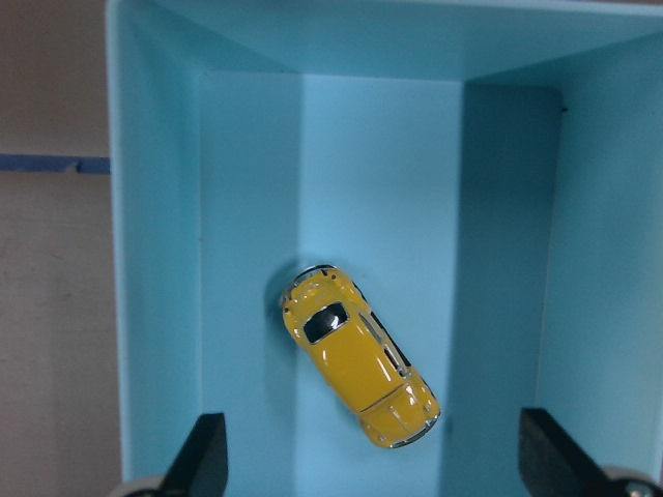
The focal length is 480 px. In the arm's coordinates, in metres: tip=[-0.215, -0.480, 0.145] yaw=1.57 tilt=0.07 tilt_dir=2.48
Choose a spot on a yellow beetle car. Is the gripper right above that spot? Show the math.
Yellow beetle car: pixel (329, 320)
Going straight down, the gripper lands at: (348, 342)
Gap right in the picture ~ -0.009 m
Gap up in the picture ~ 0.012 m
Picture right, in the arm's axes = (cos(yaw), sin(yaw)) = (cos(1.57), sin(1.57)) = (0.001, 1.000)
Picture up, in the arm's axes = (-sin(yaw), cos(yaw)) = (-1.000, 0.001)
Move = gap right * picture right + gap up * picture up = -0.009 * (0.001, 1.000) + 0.012 * (-1.000, 0.001) = (-0.012, -0.009) m
Goal = tip + move = (-0.215, -0.480) + (-0.012, -0.009) = (-0.227, -0.489) m
Length of the move = sqrt((-0.012)**2 + (-0.009)**2) = 0.015 m
Lined up (within 0.02 m)? 0.015 < 0.02, so yes
